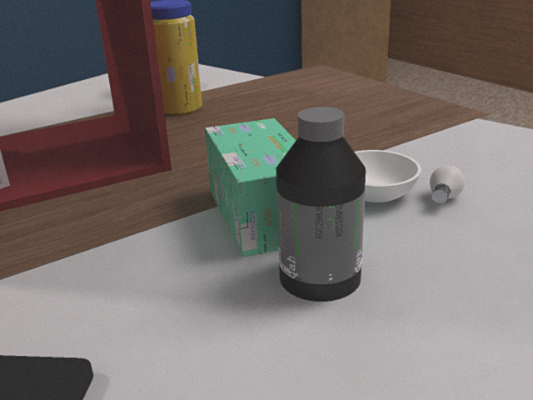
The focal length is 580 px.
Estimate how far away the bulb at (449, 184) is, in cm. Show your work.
True span: about 2.9 cm
Edge pixels: (430, 184), (464, 184)
Span in the image = 464 - 430 = 34 px
Depth = focal length * true span / span in the image = 580 * 2.9 / 34 = 49.5 cm
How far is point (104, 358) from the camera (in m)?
0.360
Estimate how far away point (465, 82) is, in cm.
373.2
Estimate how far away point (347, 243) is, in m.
0.386
